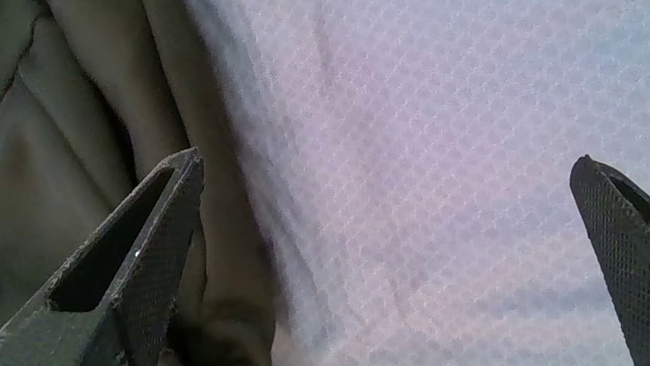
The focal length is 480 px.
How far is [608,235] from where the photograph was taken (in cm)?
9.6

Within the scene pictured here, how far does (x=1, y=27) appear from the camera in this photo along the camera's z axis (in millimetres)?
276

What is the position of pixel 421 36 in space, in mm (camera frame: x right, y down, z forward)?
(45, -68, 219)

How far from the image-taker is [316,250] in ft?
0.889

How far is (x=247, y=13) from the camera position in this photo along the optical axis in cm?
26.3

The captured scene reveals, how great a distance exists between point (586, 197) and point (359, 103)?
0.494ft

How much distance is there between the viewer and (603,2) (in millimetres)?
178

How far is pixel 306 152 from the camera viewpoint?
10.35 inches

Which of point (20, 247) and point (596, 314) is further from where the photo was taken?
point (20, 247)

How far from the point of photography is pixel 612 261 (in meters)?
0.095

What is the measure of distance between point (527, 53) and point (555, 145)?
0.134 feet

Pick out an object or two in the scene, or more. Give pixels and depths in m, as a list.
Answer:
- garment (21,142): 0.269 m

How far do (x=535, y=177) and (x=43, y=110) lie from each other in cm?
25.2

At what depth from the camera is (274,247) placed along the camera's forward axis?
0.931ft

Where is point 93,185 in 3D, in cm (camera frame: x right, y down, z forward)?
(-12.1, 0.1, 25.7)

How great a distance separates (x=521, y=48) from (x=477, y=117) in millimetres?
35
